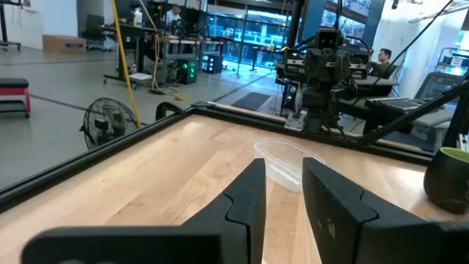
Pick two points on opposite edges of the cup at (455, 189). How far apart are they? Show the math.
Actual size ≈ 12.2 cm
Edges: (449, 211), (468, 152)
Apparent size = √((468 - 449)² + (211 - 152)²) = 62 px
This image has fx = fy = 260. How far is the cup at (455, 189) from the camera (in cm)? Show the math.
Distance = focal length · actual size / apparent size = 260 · 12.2 / 62 = 51.2 cm
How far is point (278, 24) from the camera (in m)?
5.683
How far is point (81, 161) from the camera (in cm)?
42.1
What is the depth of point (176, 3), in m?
5.513
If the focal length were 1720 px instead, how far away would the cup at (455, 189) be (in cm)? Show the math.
Distance = focal length · actual size / apparent size = 1720 · 12.2 / 62 = 338.5 cm
